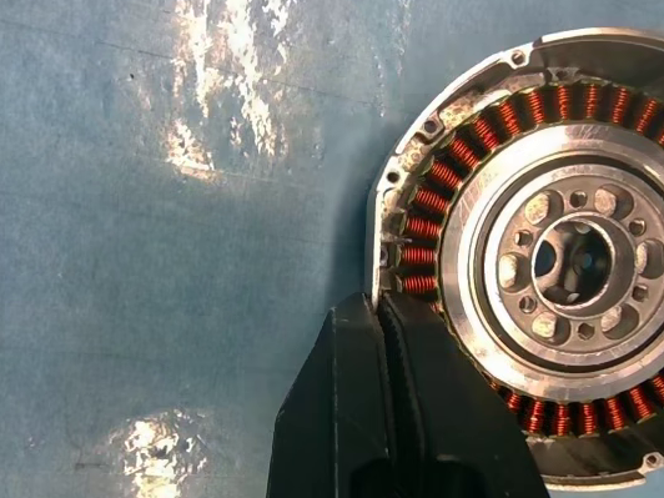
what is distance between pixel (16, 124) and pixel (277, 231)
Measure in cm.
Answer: 5.9 centimeters
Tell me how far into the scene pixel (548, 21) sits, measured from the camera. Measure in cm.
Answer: 13.0 centimeters
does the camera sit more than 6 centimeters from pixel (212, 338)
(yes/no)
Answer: yes
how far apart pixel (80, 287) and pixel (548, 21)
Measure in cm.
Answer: 13.3 centimeters
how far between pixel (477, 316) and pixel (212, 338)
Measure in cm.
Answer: 6.0 centimeters
